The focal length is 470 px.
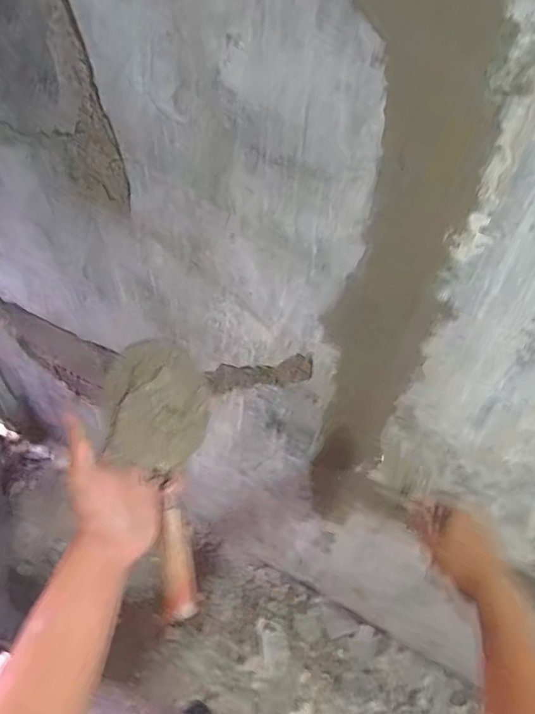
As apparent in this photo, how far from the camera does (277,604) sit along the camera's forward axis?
135.4cm

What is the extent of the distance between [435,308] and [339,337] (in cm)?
14.4

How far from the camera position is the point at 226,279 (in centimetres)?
70.8

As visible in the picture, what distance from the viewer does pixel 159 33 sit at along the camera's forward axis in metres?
0.50

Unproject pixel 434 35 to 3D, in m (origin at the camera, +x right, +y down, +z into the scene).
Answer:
(0.142, -0.273, 0.398)

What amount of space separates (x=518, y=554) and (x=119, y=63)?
97.3 cm

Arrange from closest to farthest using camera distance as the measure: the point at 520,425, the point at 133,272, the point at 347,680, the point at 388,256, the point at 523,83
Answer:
the point at 523,83 < the point at 388,256 < the point at 520,425 < the point at 133,272 < the point at 347,680

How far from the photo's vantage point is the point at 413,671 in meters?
1.26

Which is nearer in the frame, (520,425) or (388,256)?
(388,256)

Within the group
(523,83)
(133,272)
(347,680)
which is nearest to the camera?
(523,83)

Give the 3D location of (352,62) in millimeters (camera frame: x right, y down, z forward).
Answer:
(79, -272, 433)

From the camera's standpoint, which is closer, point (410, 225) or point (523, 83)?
point (523, 83)

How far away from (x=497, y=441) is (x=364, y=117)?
1.489ft

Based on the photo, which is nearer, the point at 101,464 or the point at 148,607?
the point at 101,464

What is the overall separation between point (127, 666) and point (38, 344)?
2.945 feet

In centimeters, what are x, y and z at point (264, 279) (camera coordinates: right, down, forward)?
(-0.4, -11.1, 67.1)

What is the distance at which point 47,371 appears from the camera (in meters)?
1.29

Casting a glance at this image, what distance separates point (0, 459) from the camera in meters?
1.62

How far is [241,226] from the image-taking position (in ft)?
2.06

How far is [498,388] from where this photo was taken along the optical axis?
0.59 m

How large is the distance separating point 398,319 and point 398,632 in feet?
3.66

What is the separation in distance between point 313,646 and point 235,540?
13.97 inches

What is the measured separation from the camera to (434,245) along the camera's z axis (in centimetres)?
50.6
